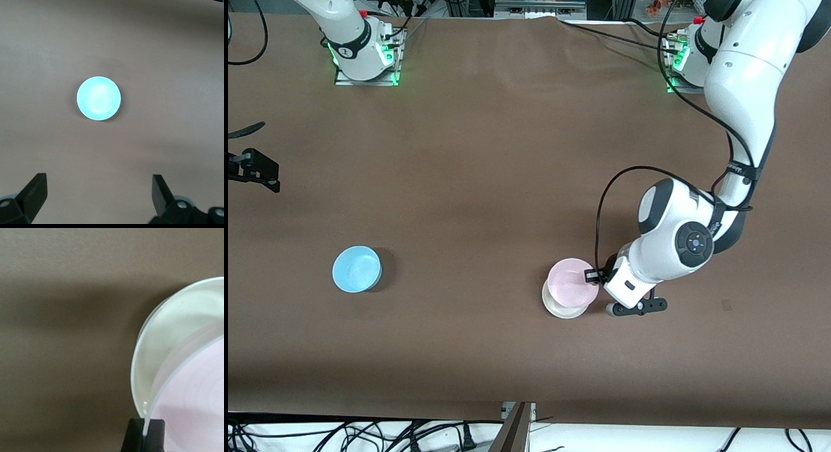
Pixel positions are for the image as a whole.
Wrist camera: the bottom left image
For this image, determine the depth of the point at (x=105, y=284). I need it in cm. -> 23.0cm
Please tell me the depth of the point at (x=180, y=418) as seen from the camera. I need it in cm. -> 19.6cm
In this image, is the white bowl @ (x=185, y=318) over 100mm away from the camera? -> Yes
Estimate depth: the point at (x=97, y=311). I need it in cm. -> 23.4cm
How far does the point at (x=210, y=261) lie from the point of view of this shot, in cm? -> 23.6cm
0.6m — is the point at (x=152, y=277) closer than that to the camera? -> Yes
